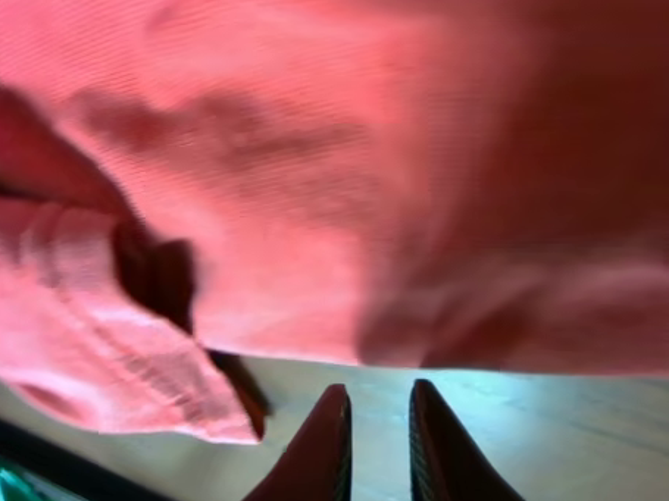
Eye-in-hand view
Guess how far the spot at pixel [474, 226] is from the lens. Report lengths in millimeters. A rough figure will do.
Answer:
74 mm
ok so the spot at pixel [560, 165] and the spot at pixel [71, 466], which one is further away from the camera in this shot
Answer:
the spot at pixel [71, 466]
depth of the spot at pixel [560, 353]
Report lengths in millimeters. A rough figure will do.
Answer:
84 mm
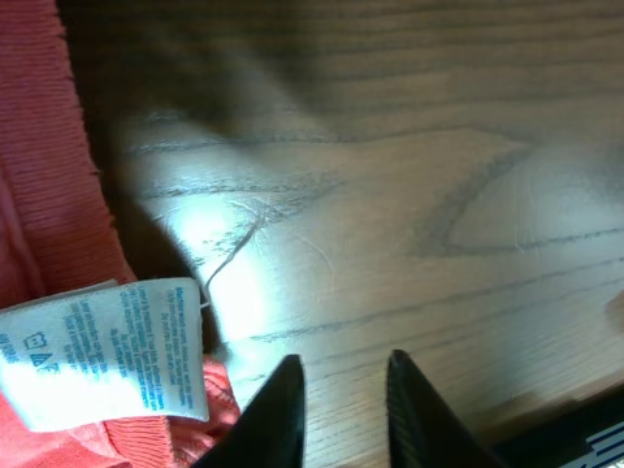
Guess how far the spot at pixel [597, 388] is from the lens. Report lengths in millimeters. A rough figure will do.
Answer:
278 mm
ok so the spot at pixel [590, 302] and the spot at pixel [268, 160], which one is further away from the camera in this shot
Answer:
the spot at pixel [590, 302]
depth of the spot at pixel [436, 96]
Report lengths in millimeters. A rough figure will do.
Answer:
140 mm
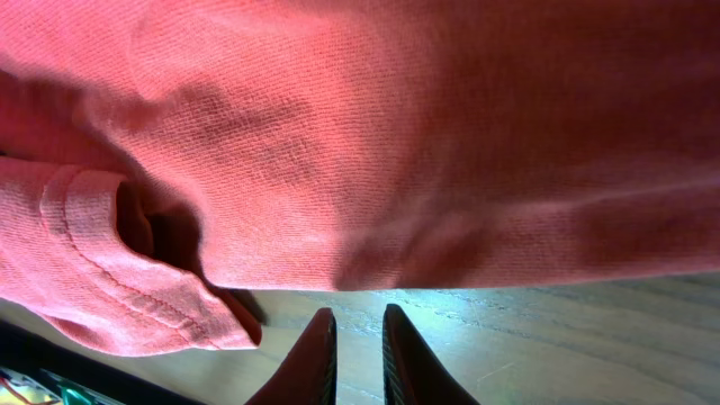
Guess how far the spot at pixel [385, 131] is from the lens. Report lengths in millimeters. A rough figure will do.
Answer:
65 mm
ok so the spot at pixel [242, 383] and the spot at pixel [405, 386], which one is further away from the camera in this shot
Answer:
the spot at pixel [242, 383]
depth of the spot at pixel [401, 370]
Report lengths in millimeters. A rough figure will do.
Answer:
63 mm
